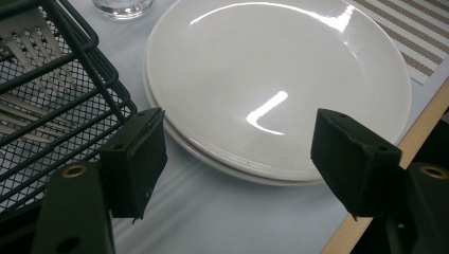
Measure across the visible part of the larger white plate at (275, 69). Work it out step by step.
True span ≈ 19.5 cm
Edge pixels: (147, 93), (411, 93)
Apparent span = 411 − 147 = 264 px
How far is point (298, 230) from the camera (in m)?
0.143
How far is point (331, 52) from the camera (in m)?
0.207
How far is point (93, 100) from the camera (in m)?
0.160
